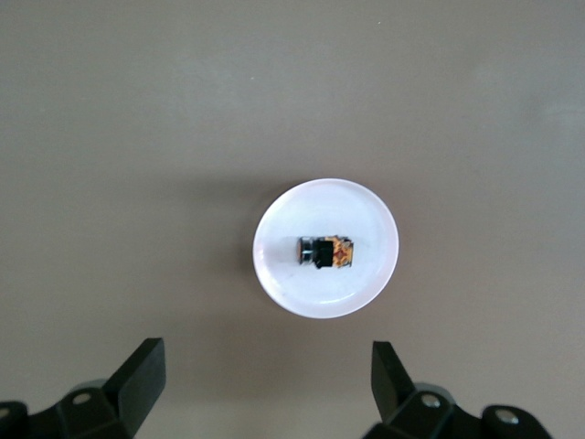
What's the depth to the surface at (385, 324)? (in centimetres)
The surface at (385, 324) sits about 49.9 centimetres away.
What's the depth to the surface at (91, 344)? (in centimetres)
The surface at (91, 344) sits about 46.8 centimetres away.
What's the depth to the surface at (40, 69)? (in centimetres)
The surface at (40, 69) sits about 39.1 centimetres away.
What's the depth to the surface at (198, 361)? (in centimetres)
The surface at (198, 361) sits about 48.7 centimetres away.
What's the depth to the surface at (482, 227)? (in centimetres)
The surface at (482, 227) sits about 47.8 centimetres away.
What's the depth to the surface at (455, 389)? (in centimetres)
The surface at (455, 389) sits about 53.3 centimetres away.
